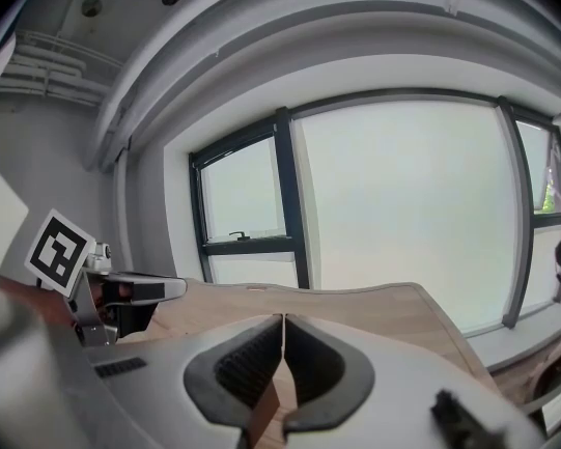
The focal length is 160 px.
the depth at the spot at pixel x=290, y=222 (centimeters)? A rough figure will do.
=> About 96 cm.
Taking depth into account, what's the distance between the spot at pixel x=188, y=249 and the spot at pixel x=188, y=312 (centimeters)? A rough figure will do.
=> Around 83 cm, point to point.
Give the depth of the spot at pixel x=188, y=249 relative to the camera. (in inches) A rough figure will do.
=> Depth: 48 in.
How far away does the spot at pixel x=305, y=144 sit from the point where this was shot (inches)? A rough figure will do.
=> Around 39 in.
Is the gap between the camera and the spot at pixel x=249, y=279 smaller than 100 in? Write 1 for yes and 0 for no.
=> 1
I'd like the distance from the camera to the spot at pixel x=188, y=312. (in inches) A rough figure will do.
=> About 20 in from the camera.
